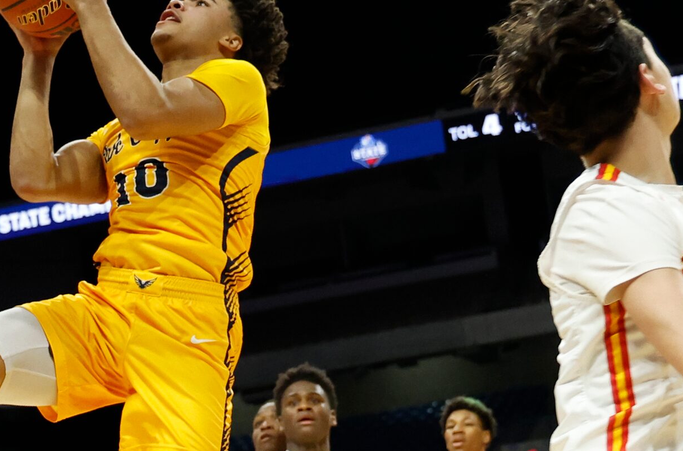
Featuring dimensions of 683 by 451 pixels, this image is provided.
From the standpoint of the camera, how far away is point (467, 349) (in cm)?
2993

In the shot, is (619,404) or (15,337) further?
(15,337)

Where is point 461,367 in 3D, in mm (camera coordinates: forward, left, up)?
(31850, -2395, -2853)

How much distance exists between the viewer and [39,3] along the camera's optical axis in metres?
5.19

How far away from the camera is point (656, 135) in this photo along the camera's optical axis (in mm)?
3472

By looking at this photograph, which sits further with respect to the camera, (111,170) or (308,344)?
(308,344)

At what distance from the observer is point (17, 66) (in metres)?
29.0

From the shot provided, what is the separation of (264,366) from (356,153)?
5.83 metres

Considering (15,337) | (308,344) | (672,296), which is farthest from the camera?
(308,344)

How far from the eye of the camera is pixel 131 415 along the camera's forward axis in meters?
4.88

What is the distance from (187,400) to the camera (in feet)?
16.0

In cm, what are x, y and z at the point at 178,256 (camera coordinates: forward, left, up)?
(499, 52, -10)

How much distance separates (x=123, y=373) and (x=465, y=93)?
1.57 metres

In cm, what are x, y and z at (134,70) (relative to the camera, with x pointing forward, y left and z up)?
(468, 62, 46)

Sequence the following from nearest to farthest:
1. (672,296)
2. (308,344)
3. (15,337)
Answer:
1. (672,296)
2. (15,337)
3. (308,344)

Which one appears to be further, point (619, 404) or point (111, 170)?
point (111, 170)

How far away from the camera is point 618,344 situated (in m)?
3.26

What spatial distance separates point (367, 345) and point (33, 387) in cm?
2454

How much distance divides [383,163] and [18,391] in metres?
20.7

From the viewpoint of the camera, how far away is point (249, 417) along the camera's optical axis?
3096 centimetres

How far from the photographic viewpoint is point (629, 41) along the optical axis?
3.41 m

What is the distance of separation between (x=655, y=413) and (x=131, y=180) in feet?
7.84

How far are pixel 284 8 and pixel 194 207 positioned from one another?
23.8 m
